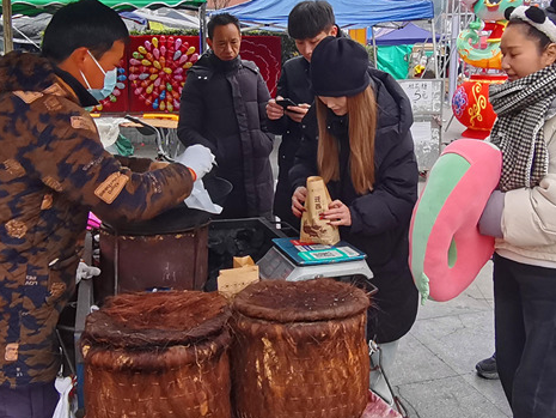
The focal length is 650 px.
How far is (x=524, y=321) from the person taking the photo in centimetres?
241

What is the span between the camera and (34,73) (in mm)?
1913

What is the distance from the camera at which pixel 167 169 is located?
2.00m

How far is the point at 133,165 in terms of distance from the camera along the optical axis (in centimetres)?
242

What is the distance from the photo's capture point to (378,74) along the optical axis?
8.87 feet

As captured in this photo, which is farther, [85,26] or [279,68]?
[279,68]

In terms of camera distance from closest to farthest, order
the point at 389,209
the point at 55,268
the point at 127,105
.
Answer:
the point at 55,268 → the point at 389,209 → the point at 127,105

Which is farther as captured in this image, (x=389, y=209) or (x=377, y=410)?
(x=389, y=209)

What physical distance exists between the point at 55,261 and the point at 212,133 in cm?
221

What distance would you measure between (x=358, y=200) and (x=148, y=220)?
83cm

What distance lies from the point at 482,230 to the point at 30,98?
1.52 meters

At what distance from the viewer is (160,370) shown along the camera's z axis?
65.7 inches

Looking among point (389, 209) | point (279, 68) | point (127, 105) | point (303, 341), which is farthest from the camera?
point (279, 68)

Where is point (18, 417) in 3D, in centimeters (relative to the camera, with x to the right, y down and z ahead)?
(-84, 67, 216)

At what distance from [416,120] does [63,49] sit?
7390 millimetres

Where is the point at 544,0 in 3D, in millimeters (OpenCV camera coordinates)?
(7943, -6201, 18805)

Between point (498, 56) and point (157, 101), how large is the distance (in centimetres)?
482

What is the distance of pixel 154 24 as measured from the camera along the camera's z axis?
1412 cm

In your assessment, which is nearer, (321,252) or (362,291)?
(362,291)

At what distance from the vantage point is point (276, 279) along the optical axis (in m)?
2.16

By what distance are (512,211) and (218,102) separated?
2.36 metres

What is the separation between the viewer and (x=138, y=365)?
165 cm

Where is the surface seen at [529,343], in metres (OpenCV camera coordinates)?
(0.92, 0.49, 2.34)
